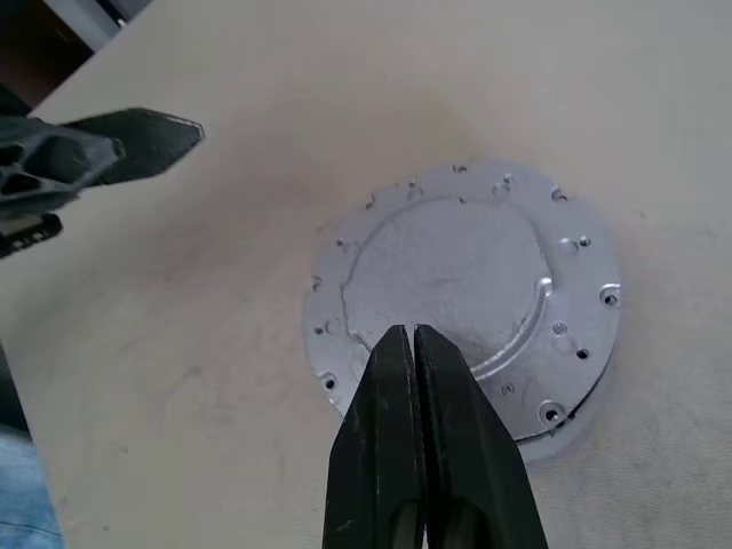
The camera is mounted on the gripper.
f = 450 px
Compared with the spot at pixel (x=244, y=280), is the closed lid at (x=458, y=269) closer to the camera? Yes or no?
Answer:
yes
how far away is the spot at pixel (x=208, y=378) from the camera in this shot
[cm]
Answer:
20.6 cm
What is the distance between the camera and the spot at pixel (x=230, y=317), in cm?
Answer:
22.0 cm
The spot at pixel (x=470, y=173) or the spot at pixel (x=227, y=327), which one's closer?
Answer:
the spot at pixel (x=470, y=173)
